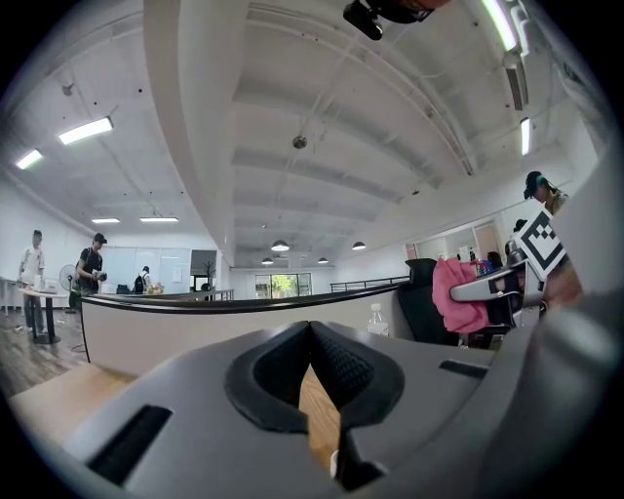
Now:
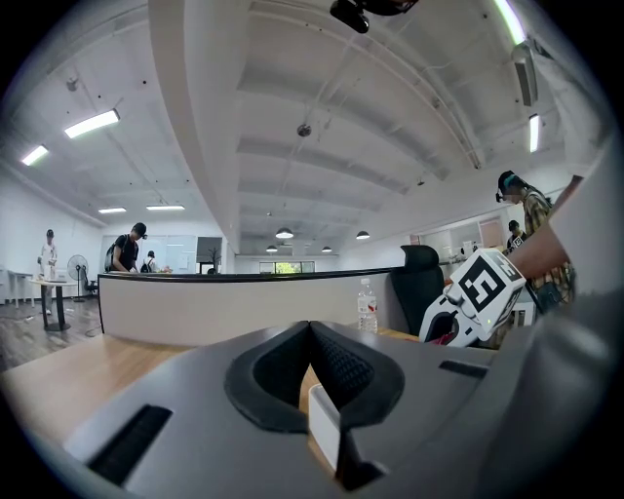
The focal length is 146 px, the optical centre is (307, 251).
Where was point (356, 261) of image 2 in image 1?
[353, 272]
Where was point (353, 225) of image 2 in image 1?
[349, 236]
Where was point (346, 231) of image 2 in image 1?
[342, 242]
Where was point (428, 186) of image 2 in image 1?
[422, 195]
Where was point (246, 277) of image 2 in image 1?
[241, 305]
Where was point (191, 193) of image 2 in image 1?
[185, 205]
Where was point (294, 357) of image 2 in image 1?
on the gripper
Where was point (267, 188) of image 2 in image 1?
[262, 200]
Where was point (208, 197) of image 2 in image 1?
[201, 210]
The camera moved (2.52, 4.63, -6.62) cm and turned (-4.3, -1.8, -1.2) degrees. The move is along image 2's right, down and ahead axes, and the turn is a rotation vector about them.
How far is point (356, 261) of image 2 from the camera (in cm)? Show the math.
Same point in image 1: (353, 272)
Lens distortion: small
With the camera's turn undone = (353, 272) rotated by (4.3, 1.8, 1.2) degrees = (357, 262)
Shift in x = 357 - 356 = 1 px, too small to triangulate
Depth by eye ≈ 567.8 cm
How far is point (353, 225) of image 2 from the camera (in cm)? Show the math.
Same point in image 1: (349, 236)
Lens distortion: small
With the camera's turn undone = (349, 236) rotated by (4.3, 1.8, 1.2) degrees = (355, 226)
Shift in x = 355 - 353 = 2 px, too small to triangulate
Depth by eye ≈ 623.6 cm
